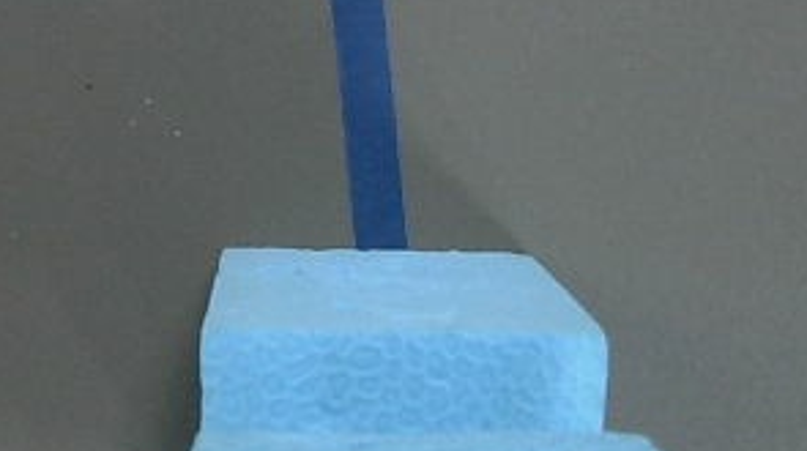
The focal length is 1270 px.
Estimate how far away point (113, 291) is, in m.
0.24
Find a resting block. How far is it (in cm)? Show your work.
Position in the image: (321, 337)
Opposite edges: (203, 340), (603, 340)
Apparent size = 603 - 203 = 400 px
Actual size ≈ 5.7 cm
Distance from the camera = focal length · actual size / apparent size = 1270 · 5.7 / 400 = 18.1 cm
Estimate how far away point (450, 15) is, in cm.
23.8
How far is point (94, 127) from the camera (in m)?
0.24
